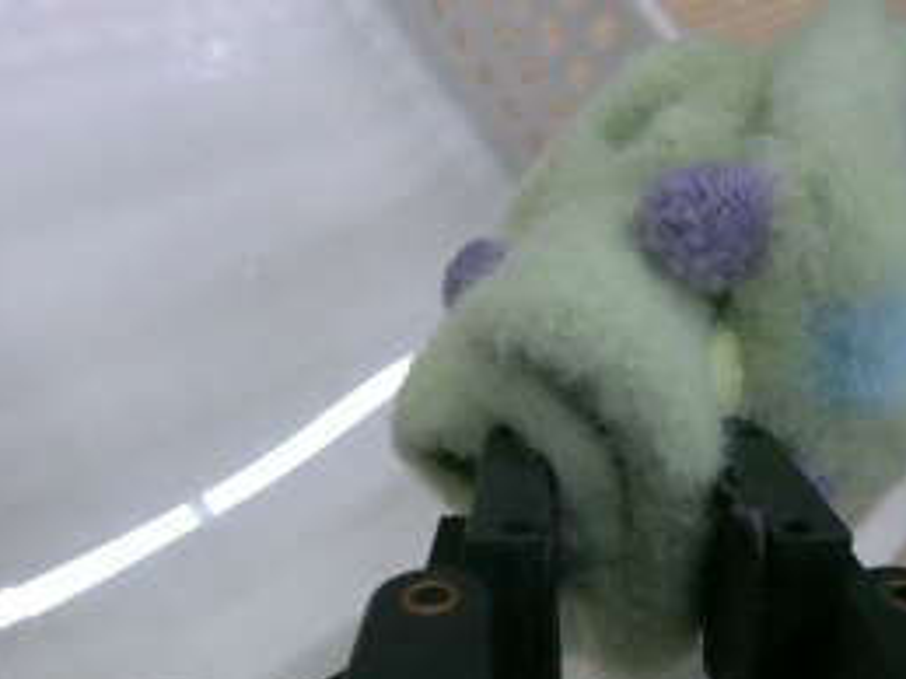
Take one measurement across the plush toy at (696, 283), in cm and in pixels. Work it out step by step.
Real size ≈ 7.7 cm
Endpoints: (556, 137), (891, 486)
Apparent size = √((891 - 556)² + (486 - 137)²) = 484 px
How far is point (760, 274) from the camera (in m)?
0.09
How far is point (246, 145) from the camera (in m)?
0.23
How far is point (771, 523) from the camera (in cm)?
7.5
